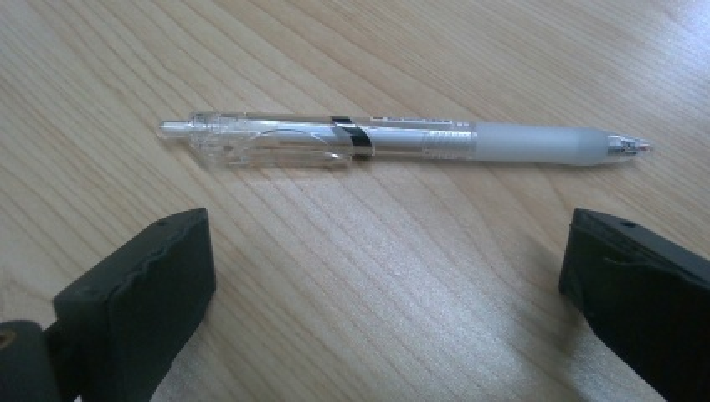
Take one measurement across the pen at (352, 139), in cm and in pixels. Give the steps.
Physical span ≈ 14.8 cm
Endpoints: (163, 139), (638, 139)
Apparent span = 638 - 163 = 475 px
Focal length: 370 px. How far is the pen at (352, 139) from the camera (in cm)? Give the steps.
Distance from the camera = focal length * physical span / apparent span = 370 * 14.8 / 475 = 11.5 cm
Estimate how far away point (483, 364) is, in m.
0.088
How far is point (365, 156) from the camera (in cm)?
11.6
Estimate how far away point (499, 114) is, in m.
0.123
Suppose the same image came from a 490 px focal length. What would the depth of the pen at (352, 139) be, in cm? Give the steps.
Distance from the camera = focal length * physical span / apparent span = 490 * 14.8 / 475 = 15.3 cm
